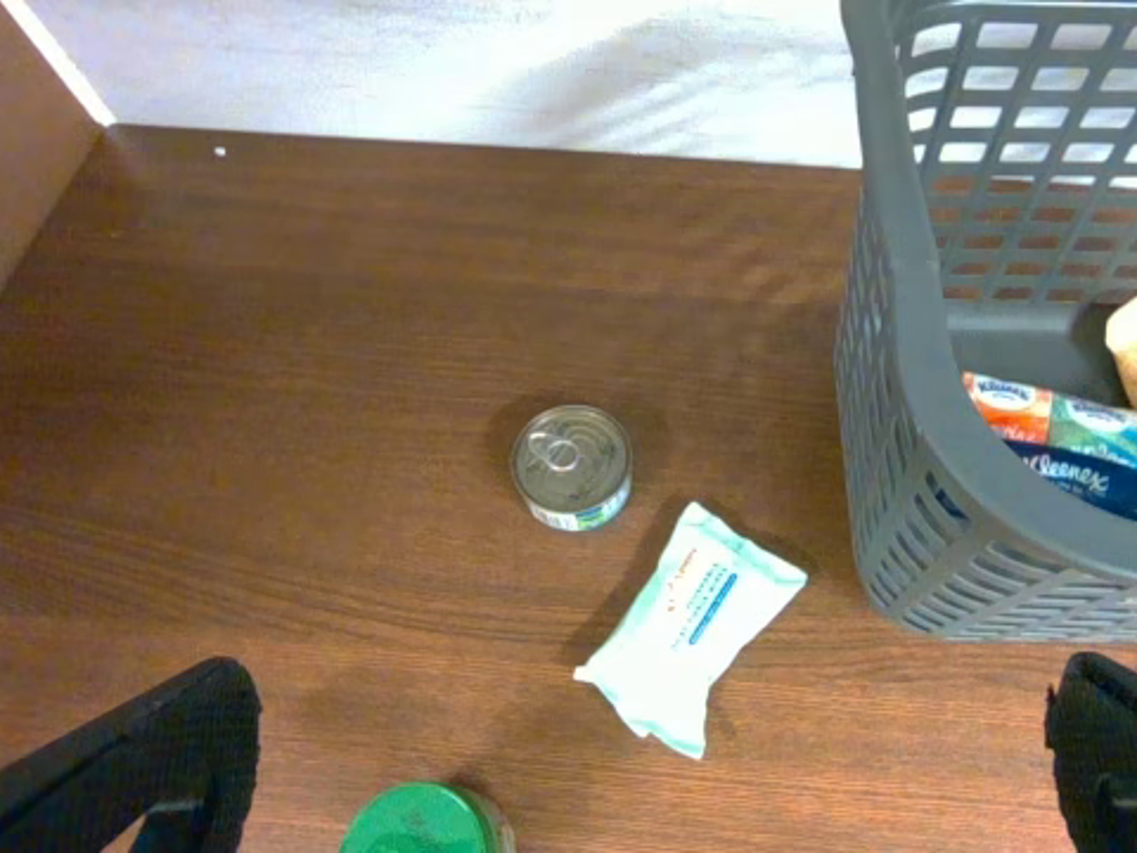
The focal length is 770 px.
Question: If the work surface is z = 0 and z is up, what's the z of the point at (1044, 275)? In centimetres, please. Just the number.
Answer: 7.1

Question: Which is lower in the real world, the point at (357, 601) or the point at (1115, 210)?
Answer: point at (357, 601)

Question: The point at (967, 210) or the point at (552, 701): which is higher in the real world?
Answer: point at (967, 210)

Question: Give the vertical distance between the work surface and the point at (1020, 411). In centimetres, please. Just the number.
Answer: 9.0

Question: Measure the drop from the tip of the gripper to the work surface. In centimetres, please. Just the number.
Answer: 36.9

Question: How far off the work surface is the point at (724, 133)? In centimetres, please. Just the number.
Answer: 2.4

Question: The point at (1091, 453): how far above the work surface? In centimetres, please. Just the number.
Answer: 9.2

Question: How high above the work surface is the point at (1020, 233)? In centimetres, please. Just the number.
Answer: 10.7

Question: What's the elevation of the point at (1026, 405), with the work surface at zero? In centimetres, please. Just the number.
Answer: 9.0

